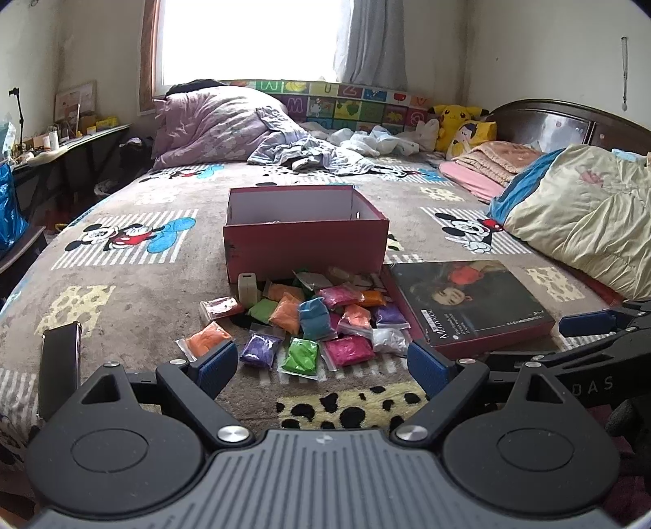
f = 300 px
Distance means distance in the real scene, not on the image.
* **line length the point at column 199, row 350 to the point at column 251, row 71:** 188.3cm
* **the point at column 269, row 287 depth:** 47.5cm
* **closest to lens, the point at column 251, row 71 or the point at column 223, row 450:** the point at column 223, row 450
* **the point at column 199, row 350 or the point at column 363, row 159 farther away:** the point at column 363, row 159
* **camera-to-point at column 207, row 182 distance:** 100.3cm
